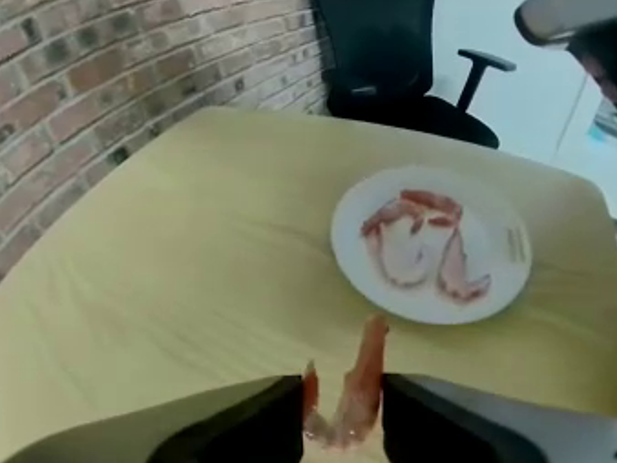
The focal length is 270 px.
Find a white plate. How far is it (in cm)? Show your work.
Location: (491, 225)
Edges: (334, 214), (526, 277)
Span in the image = √((526 − 334)² + (277 − 214)²) = 202 px
Real span ≈ 15.1 cm
Distance = focal length × real span / span in the image = 270 × 15.1 / 202 = 20.2 cm
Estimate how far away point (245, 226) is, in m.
0.233
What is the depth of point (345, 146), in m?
0.306
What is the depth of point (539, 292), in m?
0.173
